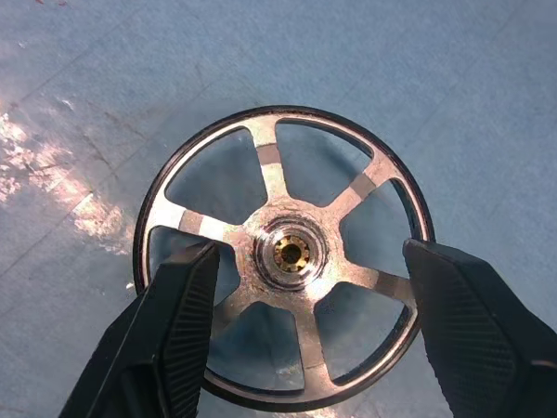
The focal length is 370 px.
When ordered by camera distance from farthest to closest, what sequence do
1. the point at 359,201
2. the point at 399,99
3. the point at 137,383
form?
the point at 399,99, the point at 359,201, the point at 137,383

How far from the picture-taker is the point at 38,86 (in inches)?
4.89

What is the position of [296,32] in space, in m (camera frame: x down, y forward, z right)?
(-0.073, 0.152, 0.008)

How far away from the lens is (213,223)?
10.5 cm

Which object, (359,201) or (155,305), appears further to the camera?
(359,201)

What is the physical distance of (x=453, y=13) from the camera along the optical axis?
6.79 inches

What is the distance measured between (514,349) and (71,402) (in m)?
0.071

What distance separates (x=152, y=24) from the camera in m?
0.138

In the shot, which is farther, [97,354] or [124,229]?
[124,229]

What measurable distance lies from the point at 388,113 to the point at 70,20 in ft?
0.420

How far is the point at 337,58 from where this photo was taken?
154 millimetres

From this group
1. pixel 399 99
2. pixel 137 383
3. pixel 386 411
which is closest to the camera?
pixel 137 383

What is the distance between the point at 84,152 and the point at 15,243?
0.037m

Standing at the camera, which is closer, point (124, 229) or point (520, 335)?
point (520, 335)

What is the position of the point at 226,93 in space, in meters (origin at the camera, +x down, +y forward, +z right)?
(-0.044, 0.140, -0.020)

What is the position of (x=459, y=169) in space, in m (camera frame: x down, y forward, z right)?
(-0.017, 0.156, 0.077)

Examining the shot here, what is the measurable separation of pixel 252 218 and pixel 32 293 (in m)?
0.076

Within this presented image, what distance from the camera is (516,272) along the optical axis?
0.503 feet

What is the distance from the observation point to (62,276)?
0.116 metres

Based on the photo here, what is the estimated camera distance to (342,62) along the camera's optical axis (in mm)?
154

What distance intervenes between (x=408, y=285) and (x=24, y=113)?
0.135 m

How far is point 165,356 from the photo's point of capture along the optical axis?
61 mm

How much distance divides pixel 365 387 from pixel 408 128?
0.341ft
